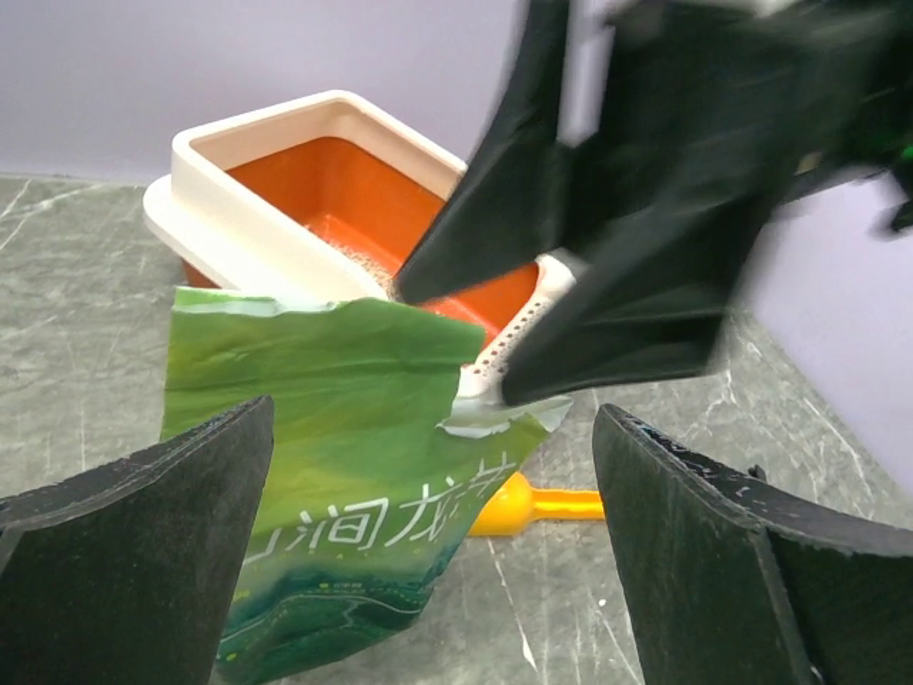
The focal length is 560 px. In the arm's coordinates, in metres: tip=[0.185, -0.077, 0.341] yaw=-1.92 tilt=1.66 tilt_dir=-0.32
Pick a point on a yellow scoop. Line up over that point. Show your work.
Yellow scoop: pixel (518, 505)
Spot straight below the gripper: below the picture
Gap right in the picture ≈ 0.160 m
Gap up in the picture ≈ 0.155 m
Picture right, in the arm's axes = (cos(yaw), sin(yaw)) = (cos(-1.92), sin(-1.92)) = (-0.342, -0.940)
Picture up, in the arm's axes = (-sin(yaw), cos(yaw)) = (0.940, -0.342)
Move = gap right × picture right + gap up × picture up = 0.160 × (-0.342, -0.940) + 0.155 × (0.940, -0.342) = (0.091, -0.203) m
Goal = tip + move = (0.185, -0.077) + (0.091, -0.203) = (0.276, -0.280) m
Length of the move = √(0.091² + (-0.203)²) = 0.222 m
Lined up before moving (within 0.02 m)? 0.222 ≥ 0.02, so no
